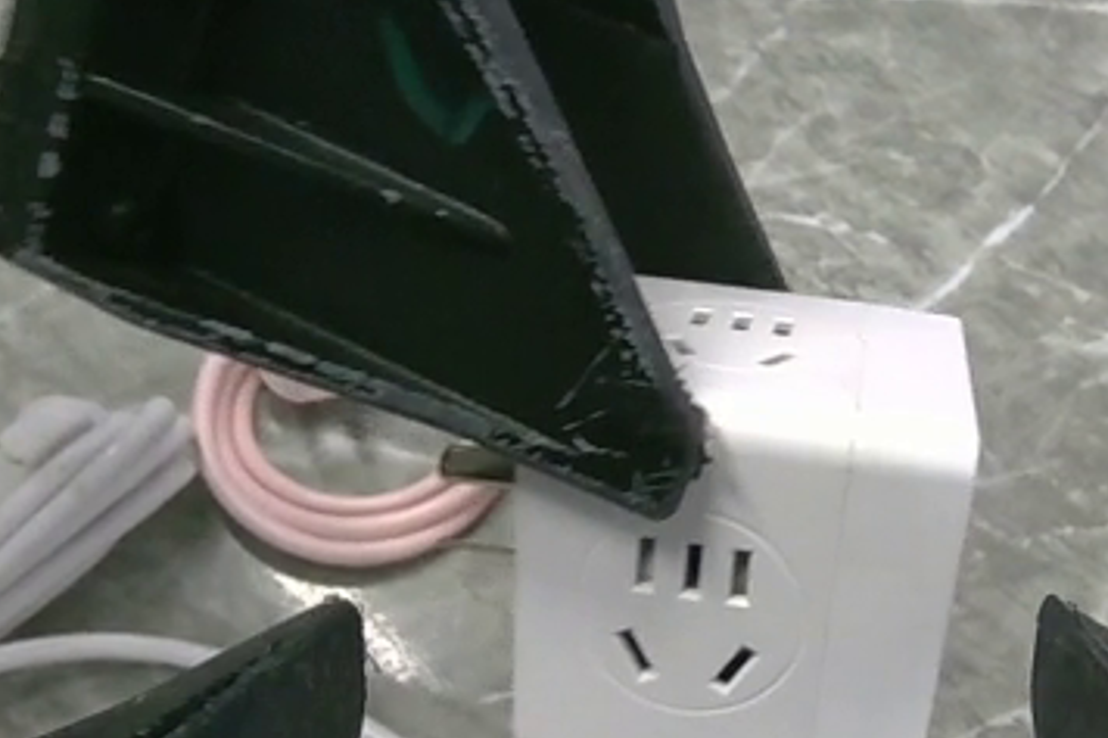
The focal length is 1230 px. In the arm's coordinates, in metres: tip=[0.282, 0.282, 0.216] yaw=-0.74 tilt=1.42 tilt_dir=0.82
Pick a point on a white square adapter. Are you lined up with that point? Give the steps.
White square adapter: at (754, 636)
Where the gripper would land if lowered vertically: (679, 681)
Error right in the picture ≈ 0.009 m
Error up in the picture ≈ 0.004 m
Picture right, in the arm's axes = (cos(yaw), sin(yaw)) = (cos(-0.74), sin(-0.74)) = (0.738, -0.674)
Picture up, in the arm's axes = (-sin(yaw), cos(yaw)) = (0.674, 0.738)
Move = error right × picture right + error up × picture up = 0.009 × (0.738, -0.674) + 0.004 × (0.674, 0.738) = (0.009, -0.003) m
New position = tip + move = (0.282, 0.282) + (0.009, -0.003) = (0.291, 0.279) m
Length of the move = √(0.009² + (-0.003)²) = 0.009 m
Lined up (within 0.02 m)? 0.009 < 0.02, so yes
